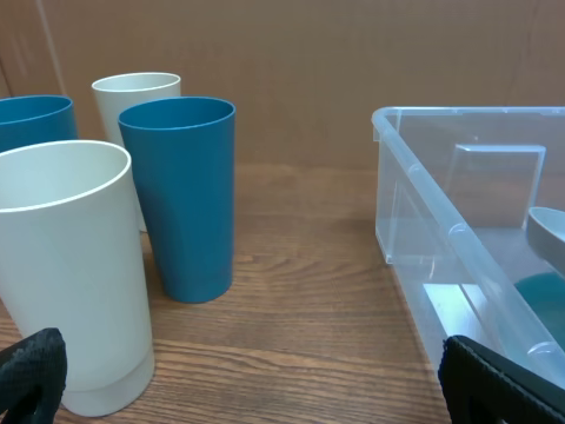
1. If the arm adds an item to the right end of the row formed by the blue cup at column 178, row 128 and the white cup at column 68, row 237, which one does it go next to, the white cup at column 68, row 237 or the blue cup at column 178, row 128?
The blue cup
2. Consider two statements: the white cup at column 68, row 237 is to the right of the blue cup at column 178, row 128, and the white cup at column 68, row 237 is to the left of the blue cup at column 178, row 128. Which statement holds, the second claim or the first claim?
The second claim
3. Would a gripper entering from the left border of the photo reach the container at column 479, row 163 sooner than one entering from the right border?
No
